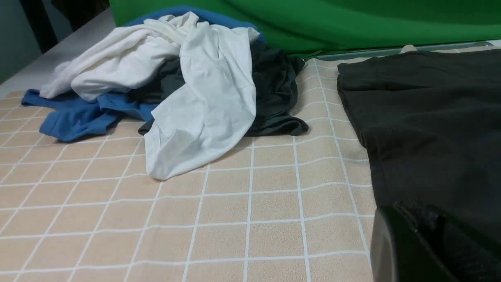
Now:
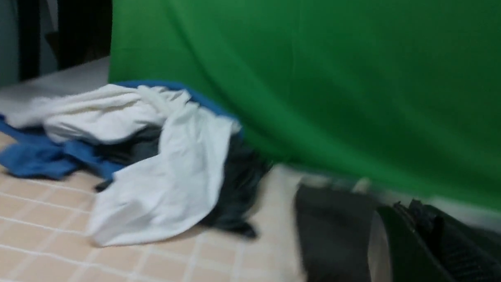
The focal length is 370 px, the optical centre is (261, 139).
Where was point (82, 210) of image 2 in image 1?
[135, 154]
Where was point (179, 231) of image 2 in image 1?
[230, 146]
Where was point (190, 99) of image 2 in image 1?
[199, 19]
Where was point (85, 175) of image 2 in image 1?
[127, 122]
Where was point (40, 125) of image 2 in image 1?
[70, 89]
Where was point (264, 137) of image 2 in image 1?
[287, 33]
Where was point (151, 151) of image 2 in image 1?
[178, 82]
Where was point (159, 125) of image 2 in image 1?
[176, 55]
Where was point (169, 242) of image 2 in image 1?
[224, 159]
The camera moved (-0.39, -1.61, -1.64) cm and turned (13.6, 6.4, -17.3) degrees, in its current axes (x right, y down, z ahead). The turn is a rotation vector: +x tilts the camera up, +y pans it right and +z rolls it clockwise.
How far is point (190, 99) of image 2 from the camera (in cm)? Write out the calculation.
In image 1: (199, 19)
Lens distortion: small
Without the rotation = (199, 19) rotated by (-13.6, -6.4, 17.3) degrees = (185, 90)
Shift in y = 90 - 99 = -9 px, too small to triangulate
Depth by eye ~ 64.1 cm
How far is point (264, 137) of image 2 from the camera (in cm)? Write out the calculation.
In image 1: (287, 33)
Lens distortion: small
Without the rotation = (287, 33) rotated by (-13.6, -6.4, 17.3) degrees = (262, 128)
Shift in y = 128 - 137 = -9 px, too small to triangulate
Depth by eye ~ 67.2 cm
